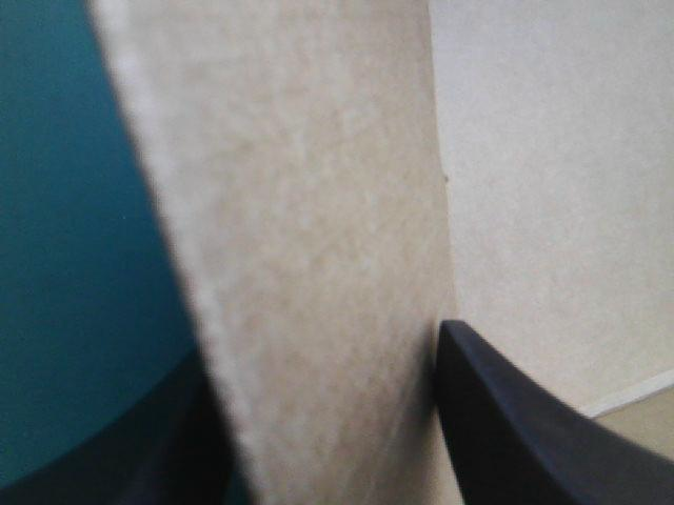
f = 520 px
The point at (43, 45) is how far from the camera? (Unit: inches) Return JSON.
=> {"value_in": 8.9}
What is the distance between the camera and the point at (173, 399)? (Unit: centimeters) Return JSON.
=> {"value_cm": 8.6}
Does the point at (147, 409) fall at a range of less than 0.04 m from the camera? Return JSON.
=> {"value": false}
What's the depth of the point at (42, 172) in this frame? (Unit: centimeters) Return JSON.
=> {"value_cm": 23.2}
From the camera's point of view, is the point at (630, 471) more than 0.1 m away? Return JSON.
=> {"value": false}
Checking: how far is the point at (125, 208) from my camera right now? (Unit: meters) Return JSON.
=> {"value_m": 0.235}
